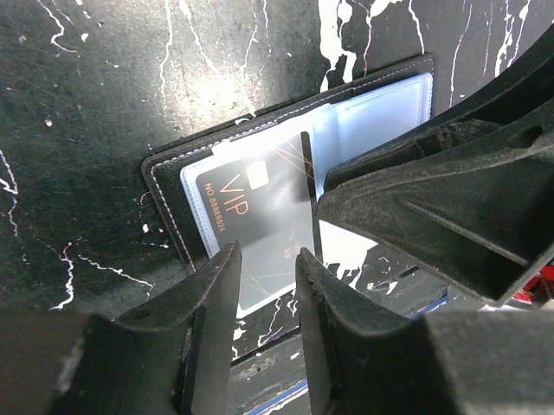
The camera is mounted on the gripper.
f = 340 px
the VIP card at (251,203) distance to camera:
15.9 cm
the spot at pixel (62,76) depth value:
10.4 cm
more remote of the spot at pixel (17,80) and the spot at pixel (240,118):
the spot at pixel (240,118)
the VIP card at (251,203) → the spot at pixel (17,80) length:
9.5 cm
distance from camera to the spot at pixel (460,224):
12.5 cm
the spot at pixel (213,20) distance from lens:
11.8 cm
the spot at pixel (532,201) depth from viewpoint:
11.5 cm
